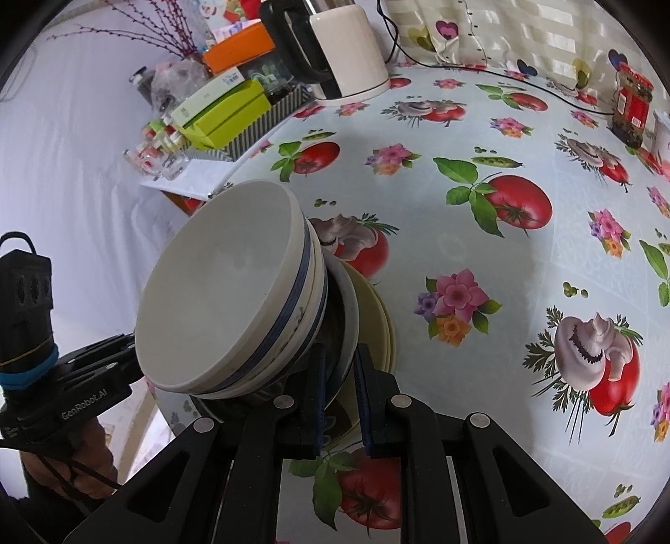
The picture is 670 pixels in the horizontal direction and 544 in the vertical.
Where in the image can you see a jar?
[632, 108]

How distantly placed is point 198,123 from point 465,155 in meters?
0.428

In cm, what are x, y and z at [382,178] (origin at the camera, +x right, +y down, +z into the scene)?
(4.9, -10.8, 24.4)

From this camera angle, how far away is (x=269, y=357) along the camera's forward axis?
0.324 ft

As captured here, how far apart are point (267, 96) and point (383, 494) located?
2.005ft

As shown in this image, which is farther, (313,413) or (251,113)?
(251,113)

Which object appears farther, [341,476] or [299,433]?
[341,476]

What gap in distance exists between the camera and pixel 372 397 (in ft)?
0.265

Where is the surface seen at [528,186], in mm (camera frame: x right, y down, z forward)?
(184, -93, 179)

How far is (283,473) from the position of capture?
15.2 cm

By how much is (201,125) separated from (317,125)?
0.214 metres

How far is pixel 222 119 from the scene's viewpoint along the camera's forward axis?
0.371 meters

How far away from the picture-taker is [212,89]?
32.3 centimetres

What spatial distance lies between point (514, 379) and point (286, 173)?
1.078 feet

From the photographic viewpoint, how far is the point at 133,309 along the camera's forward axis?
896 millimetres

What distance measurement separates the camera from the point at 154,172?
2.253 feet

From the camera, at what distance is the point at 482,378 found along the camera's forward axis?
0.451 ft

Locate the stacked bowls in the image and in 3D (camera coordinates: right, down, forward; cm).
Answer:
[217, 293], at (-7.5, 0.6, 15.5)

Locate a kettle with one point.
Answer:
(351, 54)

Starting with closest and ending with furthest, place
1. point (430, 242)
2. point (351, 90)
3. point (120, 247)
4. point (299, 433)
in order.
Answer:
point (299, 433) < point (430, 242) < point (351, 90) < point (120, 247)
